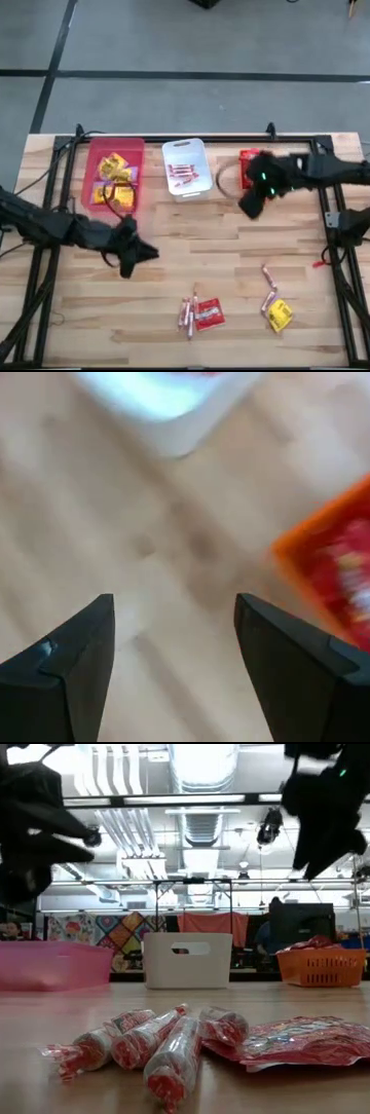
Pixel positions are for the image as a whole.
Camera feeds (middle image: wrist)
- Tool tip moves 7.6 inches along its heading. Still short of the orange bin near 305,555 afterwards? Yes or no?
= No
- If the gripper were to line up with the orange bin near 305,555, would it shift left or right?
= right
